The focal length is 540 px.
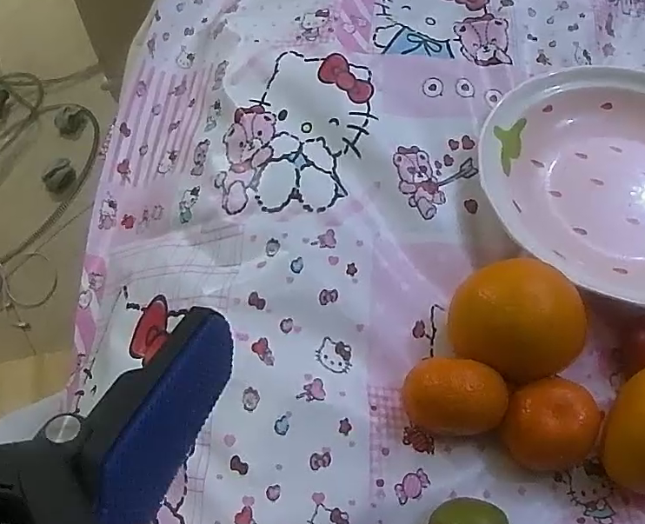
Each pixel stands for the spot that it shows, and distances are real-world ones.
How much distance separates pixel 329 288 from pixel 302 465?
0.089m

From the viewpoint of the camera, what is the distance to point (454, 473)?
219 millimetres

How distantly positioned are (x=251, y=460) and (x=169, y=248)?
0.454ft

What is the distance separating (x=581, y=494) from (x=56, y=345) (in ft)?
2.909

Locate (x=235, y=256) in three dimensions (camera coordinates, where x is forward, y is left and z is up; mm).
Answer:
(287, 47, 2)

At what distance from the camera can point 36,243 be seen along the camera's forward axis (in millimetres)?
997

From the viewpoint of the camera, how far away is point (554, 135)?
1.067 ft

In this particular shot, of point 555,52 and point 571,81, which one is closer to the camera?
point 571,81

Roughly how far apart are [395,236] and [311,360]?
0.277 ft

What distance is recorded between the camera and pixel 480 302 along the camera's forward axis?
225 mm

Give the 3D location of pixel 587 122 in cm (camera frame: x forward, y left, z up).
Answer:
(32.7, -18.1, 9.4)

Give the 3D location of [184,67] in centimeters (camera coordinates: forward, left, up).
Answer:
(40.6, 11.8, 15.0)

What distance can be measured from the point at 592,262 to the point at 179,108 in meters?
0.308

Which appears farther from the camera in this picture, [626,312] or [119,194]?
[119,194]

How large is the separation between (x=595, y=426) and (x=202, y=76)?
1.160ft

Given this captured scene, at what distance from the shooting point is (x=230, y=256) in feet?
0.945

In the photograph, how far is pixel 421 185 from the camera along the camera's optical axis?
0.994 ft

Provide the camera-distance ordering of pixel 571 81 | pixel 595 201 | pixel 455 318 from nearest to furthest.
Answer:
1. pixel 455 318
2. pixel 595 201
3. pixel 571 81

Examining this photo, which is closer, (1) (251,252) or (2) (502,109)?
(1) (251,252)

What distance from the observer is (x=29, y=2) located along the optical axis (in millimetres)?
1621

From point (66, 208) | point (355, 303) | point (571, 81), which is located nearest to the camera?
point (355, 303)

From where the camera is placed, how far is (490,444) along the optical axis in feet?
0.738

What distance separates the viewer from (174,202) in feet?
1.099
